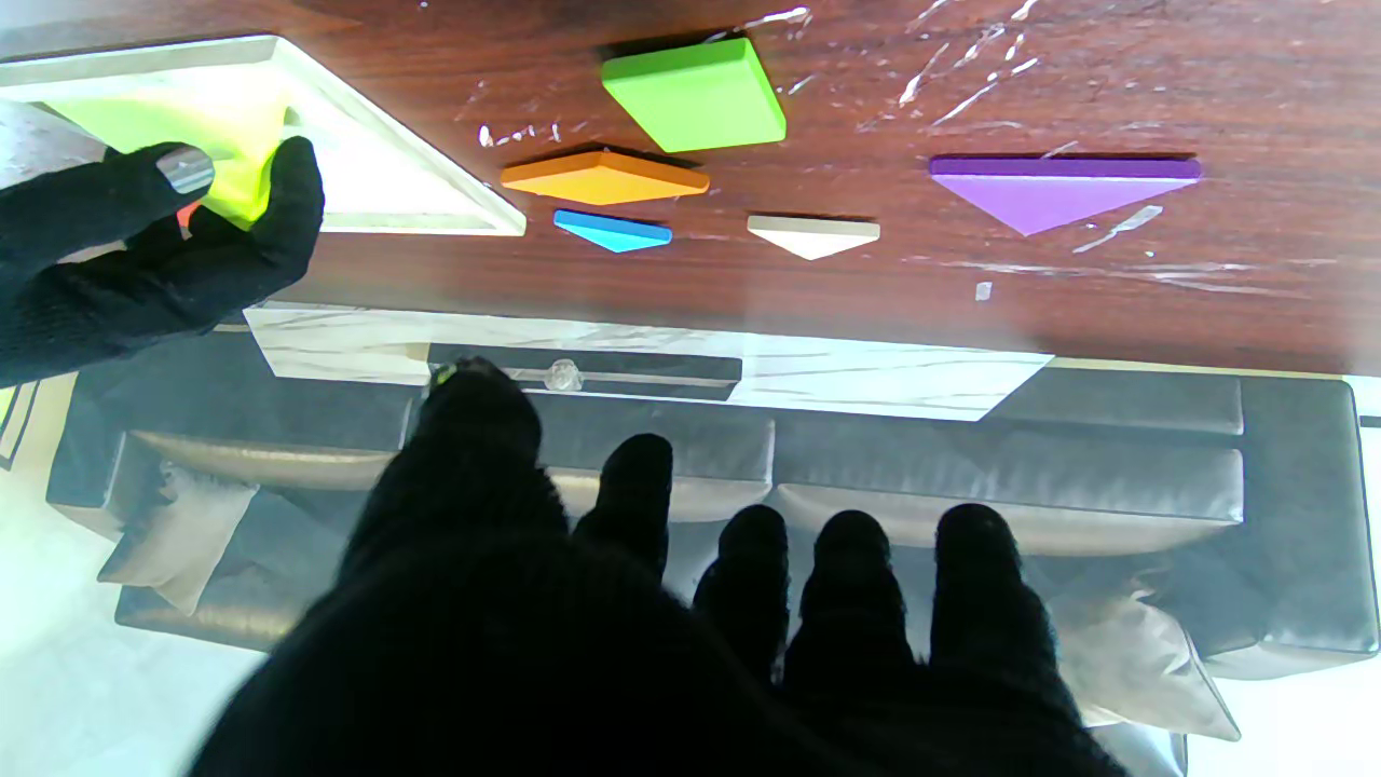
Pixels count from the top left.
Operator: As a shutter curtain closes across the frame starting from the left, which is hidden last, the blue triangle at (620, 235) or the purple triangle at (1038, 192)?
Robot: The purple triangle
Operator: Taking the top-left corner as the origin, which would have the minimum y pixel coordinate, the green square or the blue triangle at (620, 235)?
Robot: The green square
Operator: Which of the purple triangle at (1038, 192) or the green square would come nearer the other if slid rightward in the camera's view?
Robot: The green square
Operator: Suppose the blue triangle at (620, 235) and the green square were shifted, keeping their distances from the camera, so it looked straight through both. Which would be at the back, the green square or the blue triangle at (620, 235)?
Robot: The blue triangle
